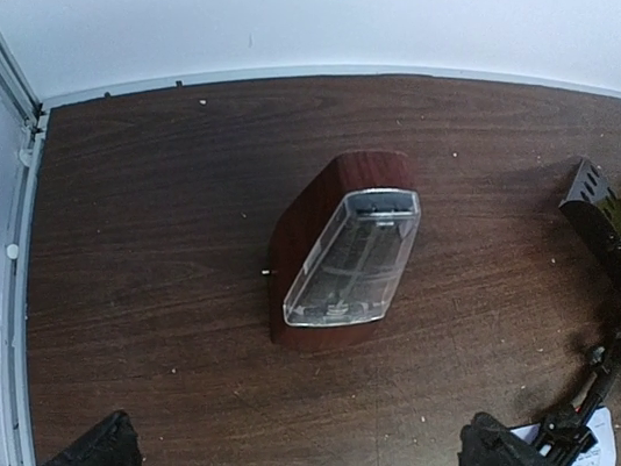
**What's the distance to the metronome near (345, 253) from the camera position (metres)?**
Roughly 0.202 metres.

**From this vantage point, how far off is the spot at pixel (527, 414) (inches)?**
Roughly 13.3 inches.

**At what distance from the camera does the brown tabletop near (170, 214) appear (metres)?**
Roughly 0.373 metres.

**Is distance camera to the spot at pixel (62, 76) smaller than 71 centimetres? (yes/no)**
Yes.

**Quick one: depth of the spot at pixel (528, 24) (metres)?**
Roughly 0.463 metres.

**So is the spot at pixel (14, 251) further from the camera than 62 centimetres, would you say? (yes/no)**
No.

